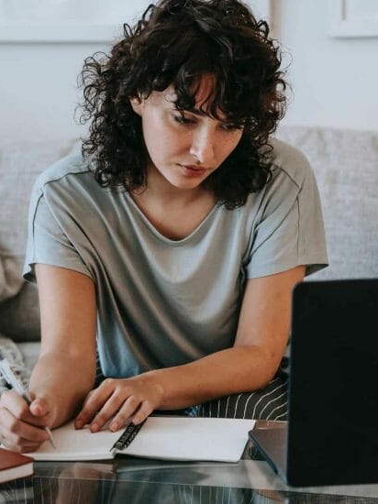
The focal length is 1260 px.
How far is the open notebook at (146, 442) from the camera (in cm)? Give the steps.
Opposite edges: (52, 437), (249, 439)
Actual size ≈ 24.0 cm
Apparent size = √((249 - 52)² + (439 - 437)²) = 197 px
Depth = focal length · actual size / apparent size = 1260 · 24.0 / 197 = 153.5 cm
